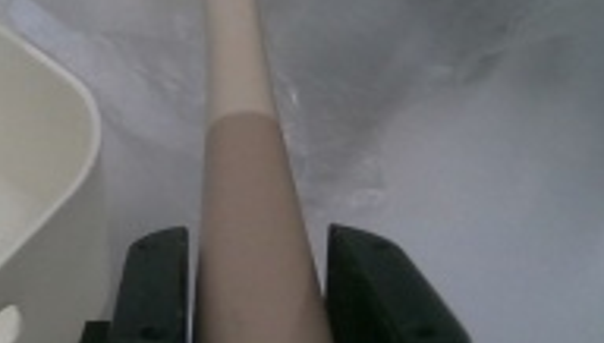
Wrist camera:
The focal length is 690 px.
Depth difference? the spot at pixel column 404, row 174 vs. the beige spoon at pixel column 246, row 184. (in cm)
20.7 cm
Can you tell if the spot at pixel column 102, row 275 is closer to the camera than the spot at pixel column 432, row 174?
yes
camera to the spot at pixel column 77, row 111 distance pls
(in cm)
21.6 cm
